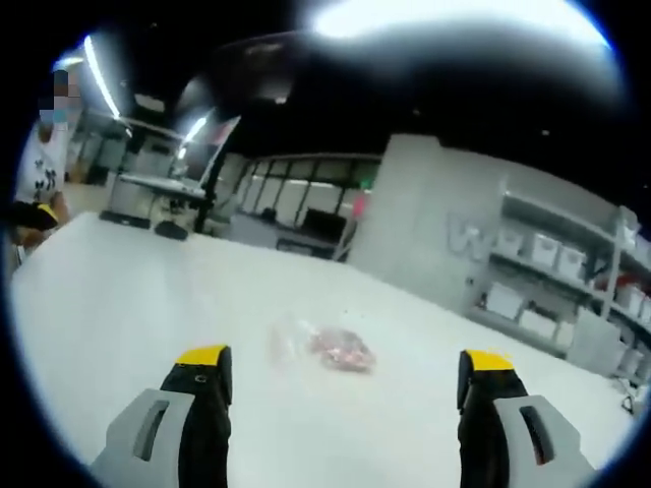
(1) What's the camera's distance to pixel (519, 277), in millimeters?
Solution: Roughly 1853 mm.
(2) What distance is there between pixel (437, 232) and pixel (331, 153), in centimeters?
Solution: Roughly 278.5 cm.
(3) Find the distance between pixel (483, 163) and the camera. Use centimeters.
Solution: Roughly 222.6 cm.
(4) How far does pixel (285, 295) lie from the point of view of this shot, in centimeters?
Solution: Roughly 41.1 cm.
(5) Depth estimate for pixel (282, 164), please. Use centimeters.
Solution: Roughly 476.1 cm.
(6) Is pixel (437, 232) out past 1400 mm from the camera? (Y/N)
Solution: Y.
